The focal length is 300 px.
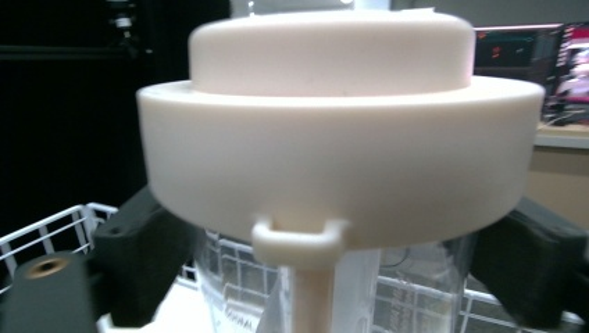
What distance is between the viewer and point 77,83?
3.166 feet

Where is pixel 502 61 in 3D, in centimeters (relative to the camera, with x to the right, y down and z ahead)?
(111.7, -56.1, 160.7)

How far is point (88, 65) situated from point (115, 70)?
0.322 feet

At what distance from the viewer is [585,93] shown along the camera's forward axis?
1456 mm

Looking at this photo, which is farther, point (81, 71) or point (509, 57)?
point (509, 57)

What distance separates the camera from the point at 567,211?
1.260m

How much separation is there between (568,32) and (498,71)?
30.8 centimetres

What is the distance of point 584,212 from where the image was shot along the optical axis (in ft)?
4.057

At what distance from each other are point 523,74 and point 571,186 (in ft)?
2.193

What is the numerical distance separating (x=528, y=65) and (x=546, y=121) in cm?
43.6

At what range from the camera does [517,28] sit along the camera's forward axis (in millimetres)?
1548

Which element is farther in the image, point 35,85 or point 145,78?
point 145,78

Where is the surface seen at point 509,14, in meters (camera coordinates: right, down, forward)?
(1.134, -0.800, 1.579)

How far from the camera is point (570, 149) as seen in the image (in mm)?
1180

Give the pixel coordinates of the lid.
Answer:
(341, 146)

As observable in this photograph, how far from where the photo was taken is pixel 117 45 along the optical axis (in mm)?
1066

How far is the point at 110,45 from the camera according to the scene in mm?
1044
